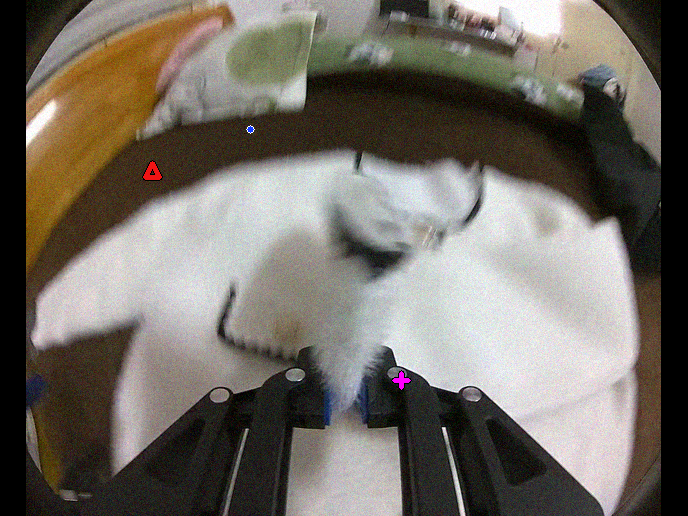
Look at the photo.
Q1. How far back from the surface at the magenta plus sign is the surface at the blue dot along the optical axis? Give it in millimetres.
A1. 328

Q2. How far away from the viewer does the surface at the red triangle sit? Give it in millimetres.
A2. 371

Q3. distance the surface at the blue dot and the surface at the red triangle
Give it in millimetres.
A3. 233

